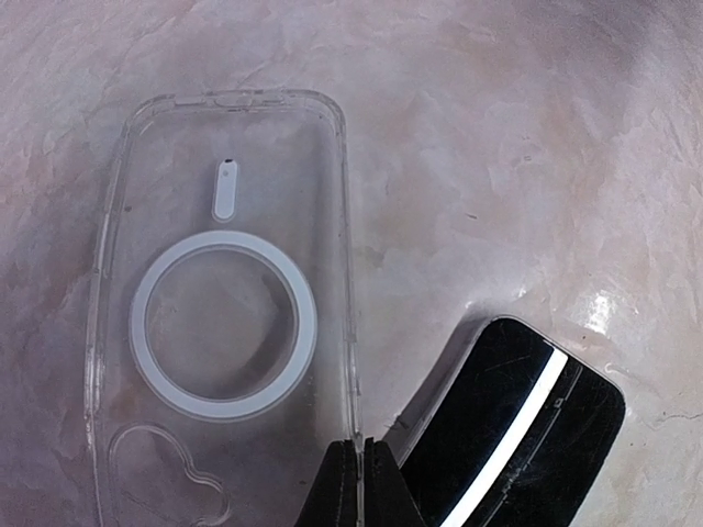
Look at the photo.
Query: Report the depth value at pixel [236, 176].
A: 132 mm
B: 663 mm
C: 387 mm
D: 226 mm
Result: A
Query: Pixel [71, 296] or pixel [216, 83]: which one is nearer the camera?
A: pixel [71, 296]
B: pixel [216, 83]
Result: A
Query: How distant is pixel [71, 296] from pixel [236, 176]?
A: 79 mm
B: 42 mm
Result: A
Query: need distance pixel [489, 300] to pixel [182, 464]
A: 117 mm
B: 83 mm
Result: A
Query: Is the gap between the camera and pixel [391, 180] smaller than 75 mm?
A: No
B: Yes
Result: A
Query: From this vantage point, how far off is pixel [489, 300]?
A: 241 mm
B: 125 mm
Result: B
